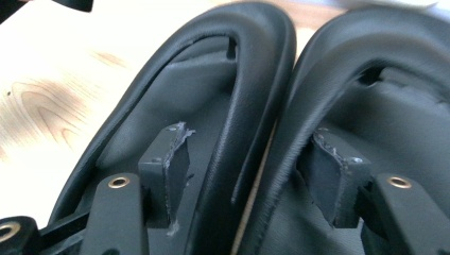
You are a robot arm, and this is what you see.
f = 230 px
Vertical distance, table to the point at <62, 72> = 0.0 centimeters
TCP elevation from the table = 3.9 centimeters
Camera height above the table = 14.1 centimeters
